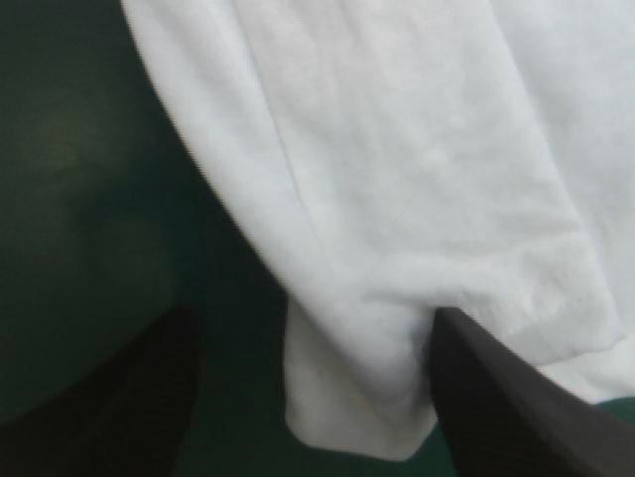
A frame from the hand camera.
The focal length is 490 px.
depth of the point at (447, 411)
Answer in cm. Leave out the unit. 11
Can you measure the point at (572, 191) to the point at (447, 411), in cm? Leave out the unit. 6
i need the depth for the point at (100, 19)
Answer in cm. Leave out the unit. 9
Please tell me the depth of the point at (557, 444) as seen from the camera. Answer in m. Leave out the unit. 0.07
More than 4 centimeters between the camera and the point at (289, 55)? yep
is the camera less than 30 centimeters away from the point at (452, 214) yep
